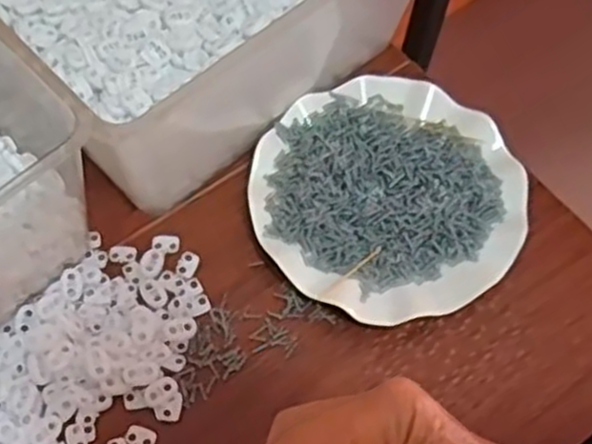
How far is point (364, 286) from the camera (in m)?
0.513
